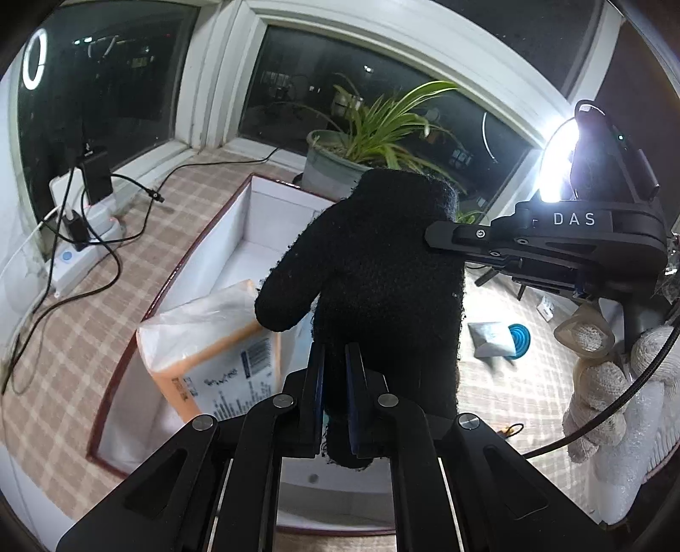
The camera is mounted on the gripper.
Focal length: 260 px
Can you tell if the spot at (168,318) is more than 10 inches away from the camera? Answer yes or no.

no

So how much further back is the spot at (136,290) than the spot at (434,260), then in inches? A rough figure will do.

about 3 inches

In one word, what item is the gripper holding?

Glove

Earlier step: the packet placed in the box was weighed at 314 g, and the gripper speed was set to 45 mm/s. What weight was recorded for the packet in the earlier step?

The recorded weight of the packet was 314 g.

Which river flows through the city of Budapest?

The Danube

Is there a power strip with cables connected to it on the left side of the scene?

Yes, a white power strip with cables connected to it is on the left side.

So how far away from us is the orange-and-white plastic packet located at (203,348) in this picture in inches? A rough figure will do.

about 5 inches

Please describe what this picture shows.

A black gripper holds a black glove above an open white box containing an orange-and-white packet, on a checked tablecloth beside windows and a potted plant.

